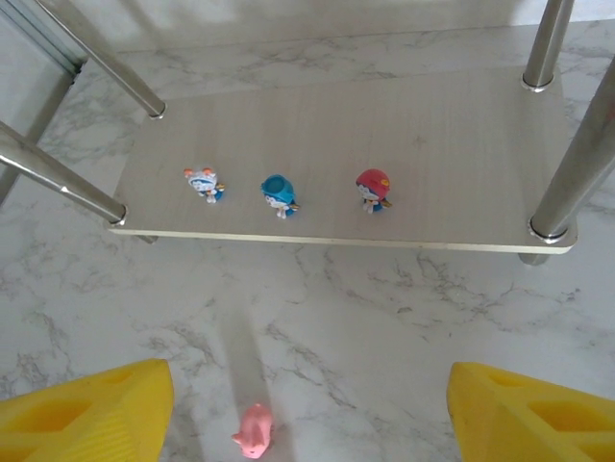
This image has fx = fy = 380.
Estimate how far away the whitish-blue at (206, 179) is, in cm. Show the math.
Physical size ≈ 3.0 cm
Edges: (195, 191), (214, 172)
Size in pixels = √((214 - 195)² + (191 - 172)²) = 27 px
Distance = focal length · physical size / size in pixels = 380 · 3.0 / 27 = 42.2 cm
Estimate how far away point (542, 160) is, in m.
0.337
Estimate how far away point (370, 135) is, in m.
0.402
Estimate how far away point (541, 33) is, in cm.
32.4
